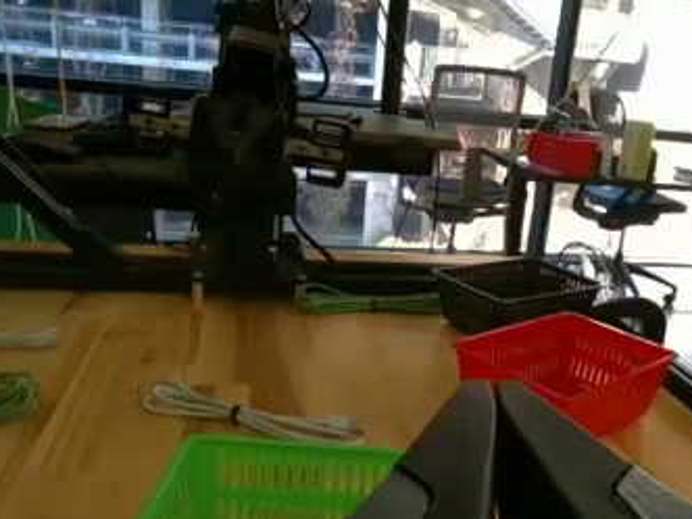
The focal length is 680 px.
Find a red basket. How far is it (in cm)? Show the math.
Pixel: (605, 403)
Endpoints: (491, 331), (650, 400)
Span in the image = sqrt((650 - 491)**2 + (400 - 331)**2) = 173 px
True span ~ 13.2 cm
Depth = focal length * true span / span in the image = 680 * 13.2 / 173 = 51.9 cm
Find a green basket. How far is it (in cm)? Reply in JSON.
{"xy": [253, 497], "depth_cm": 36.0}
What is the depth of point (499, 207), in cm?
316.0
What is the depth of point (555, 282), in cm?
77.0
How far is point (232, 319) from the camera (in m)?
0.66
